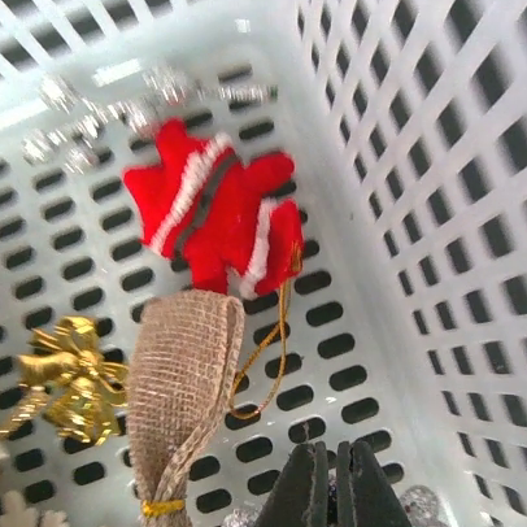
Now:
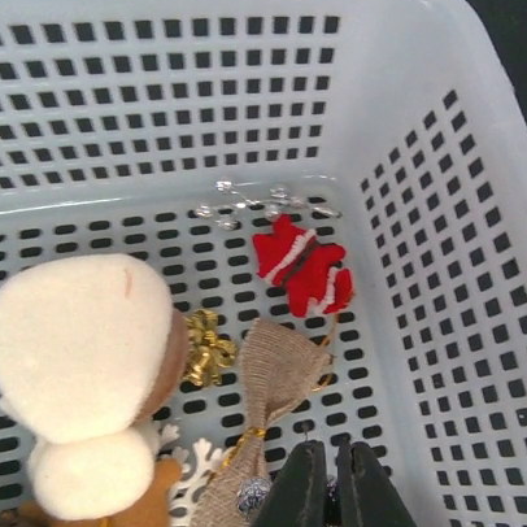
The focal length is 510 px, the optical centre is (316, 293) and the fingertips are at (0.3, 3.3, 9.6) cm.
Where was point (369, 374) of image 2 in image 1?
[368, 376]
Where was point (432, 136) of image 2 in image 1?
out of view
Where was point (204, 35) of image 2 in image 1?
out of view
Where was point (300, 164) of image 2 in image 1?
[184, 13]
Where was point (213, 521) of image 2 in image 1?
out of view
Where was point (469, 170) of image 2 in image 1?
out of view
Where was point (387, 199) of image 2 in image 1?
[333, 40]
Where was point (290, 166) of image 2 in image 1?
[167, 23]
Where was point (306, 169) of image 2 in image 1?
[201, 19]
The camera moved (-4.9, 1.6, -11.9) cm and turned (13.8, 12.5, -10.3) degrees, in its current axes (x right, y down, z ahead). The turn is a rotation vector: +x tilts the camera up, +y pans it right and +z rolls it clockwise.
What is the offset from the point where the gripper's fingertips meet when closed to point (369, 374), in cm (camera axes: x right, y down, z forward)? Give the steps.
Same point in image 1: (368, 376)
Lens distortion: small
With the camera's turn undone = (368, 376) rotated by (-13.8, -12.5, 10.3) degrees = (227, 509)
Shift in x = 227 - 369 = -142 px
Pixels from centre = 227 - 316 = -89 px
Depth = (focal length * move right - pixels from centre * move ahead) / shift = (510 * (-4.9) - (-89) * (-11.9)) / (-142) = (-2499 - 1059.1) / (-142) = -3558.1 / (-142) = 25.1 cm
Right of the camera = (x - centre x) * depth / focal length = (369 - 316) * 25.1 / 510 = 2.6 cm
Down from the camera = (y - centre y) * depth / focal length = (374 - 293) * 25.1 / 510 = 4.0 cm
From the fingertips = (right, down, depth) - fingertips = (2.6, 4.0, 25.1) - (0.3, 3.3, 9.6) = (2.3, 0.7, 15.5) cm
Would the fingertips close on that exact spot? no
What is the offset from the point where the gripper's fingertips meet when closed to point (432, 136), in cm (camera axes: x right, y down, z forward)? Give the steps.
Same point in image 1: out of view, so can't triangulate
Depth by eye ≈ 21.4 cm
Right of the camera = (x - centre x) * depth / focal length = (432 - 316) * 21.4 / 510 = 4.9 cm
Down from the camera = (y - centre y) * depth / focal length = (136 - 293) * 21.4 / 510 = -6.6 cm
From the fingertips = (right, down, depth) - fingertips = (4.9, -6.6, 21.4) - (0.3, 3.3, 9.6) = (4.6, -9.9, 11.8) cm
Would the fingertips close on that exact spot? no
